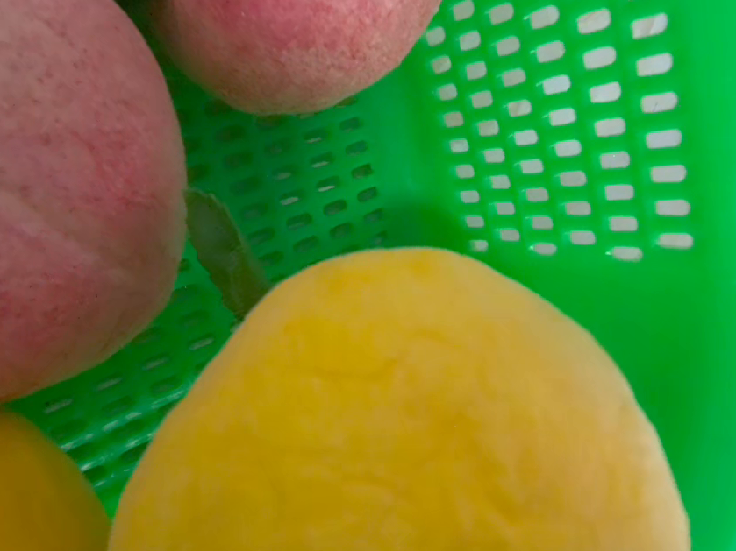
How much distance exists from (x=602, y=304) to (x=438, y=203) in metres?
0.057

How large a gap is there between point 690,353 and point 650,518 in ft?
0.285

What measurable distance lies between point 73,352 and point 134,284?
0.50 inches

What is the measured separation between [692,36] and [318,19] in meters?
0.078

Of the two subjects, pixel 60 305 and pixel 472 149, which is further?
pixel 472 149

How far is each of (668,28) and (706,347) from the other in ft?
0.225

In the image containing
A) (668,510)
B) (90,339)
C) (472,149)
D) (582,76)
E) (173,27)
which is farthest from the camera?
(472,149)

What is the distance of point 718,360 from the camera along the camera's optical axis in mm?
133

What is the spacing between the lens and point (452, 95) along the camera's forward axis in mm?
168

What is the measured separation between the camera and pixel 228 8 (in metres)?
0.102

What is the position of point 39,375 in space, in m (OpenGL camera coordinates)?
(-0.047, -0.013, -0.088)

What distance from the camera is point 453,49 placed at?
0.159 metres

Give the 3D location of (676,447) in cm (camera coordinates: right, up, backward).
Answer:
(7.5, -3.9, -13.8)

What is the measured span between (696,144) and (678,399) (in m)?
0.057

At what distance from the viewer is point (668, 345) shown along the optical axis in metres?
0.141

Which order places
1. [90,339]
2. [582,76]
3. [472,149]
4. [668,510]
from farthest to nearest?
1. [472,149]
2. [582,76]
3. [90,339]
4. [668,510]

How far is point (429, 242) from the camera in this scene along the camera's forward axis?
0.183 meters

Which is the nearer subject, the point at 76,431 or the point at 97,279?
the point at 97,279

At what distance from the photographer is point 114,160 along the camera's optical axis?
0.272 feet

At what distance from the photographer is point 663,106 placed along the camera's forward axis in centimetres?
12.8

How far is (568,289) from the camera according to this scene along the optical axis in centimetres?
16.0

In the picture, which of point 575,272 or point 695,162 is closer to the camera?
point 695,162

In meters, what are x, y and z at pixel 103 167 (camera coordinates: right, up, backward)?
(-0.035, 0.014, -0.082)
